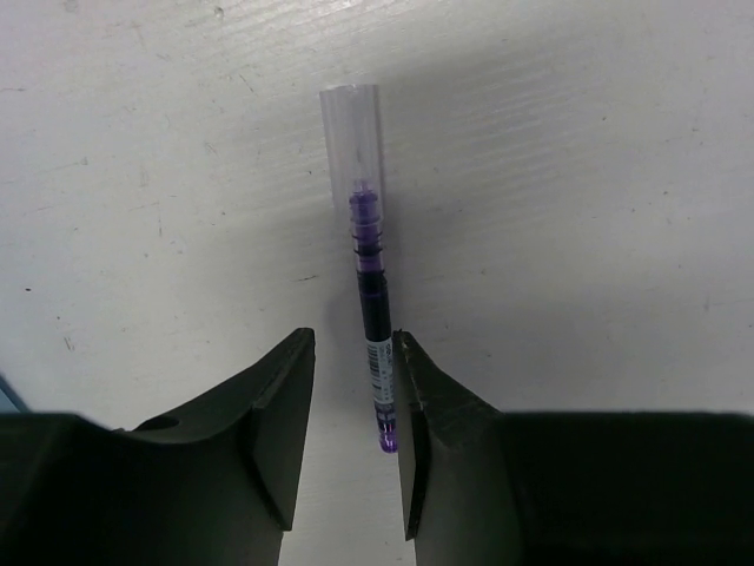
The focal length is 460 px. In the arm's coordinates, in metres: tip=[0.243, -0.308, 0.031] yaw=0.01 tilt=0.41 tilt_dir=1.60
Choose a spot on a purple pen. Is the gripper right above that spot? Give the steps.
Purple pen: pixel (349, 106)
Spot straight below the gripper: (354, 309)
Gap right in the image ≈ 0.000 m
Gap up in the image ≈ 0.068 m
Image right, in the arm's axes = (cos(yaw), sin(yaw)) = (cos(0.01), sin(0.01)) = (1.000, 0.010)
Image up, in the arm's axes = (-sin(yaw), cos(yaw)) = (-0.010, 1.000)
Move = gap right * image right + gap up * image up = 0.000 * (1.000, 0.010) + 0.068 * (-0.010, 1.000) = (-0.001, 0.068) m
Goal = tip + move = (0.243, -0.308) + (-0.001, 0.068) = (0.242, -0.240) m
Distance to move = sqrt((-0.001)^2 + 0.068^2) = 0.068 m
Lined up (within 0.02 m)? 0.068 >= 0.02, so no
